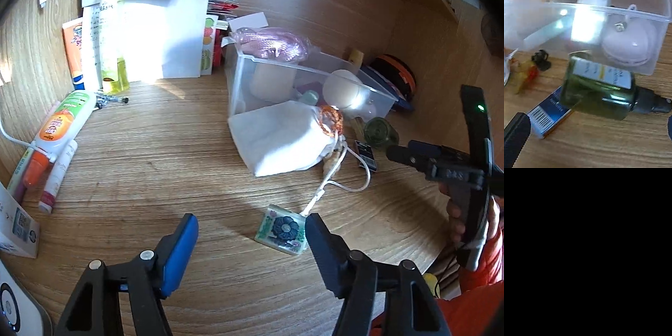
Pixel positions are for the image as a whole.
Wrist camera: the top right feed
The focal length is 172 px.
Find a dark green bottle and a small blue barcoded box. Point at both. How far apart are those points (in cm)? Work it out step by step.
Dark green bottle: at (601, 90), depth ≈ 11.6 cm
Small blue barcoded box: at (550, 115), depth ≈ 14.1 cm
Gap across the image ≈ 5.1 cm
Depth gap = 14.1 - 11.6 = 2.5 cm
Straight-line distance = √(gap across the image² + depth gap²) = √(5.1² + 2.5²) = 5.7 cm
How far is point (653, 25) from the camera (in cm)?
12.7
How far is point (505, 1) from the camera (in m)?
0.18
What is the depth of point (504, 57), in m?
0.17
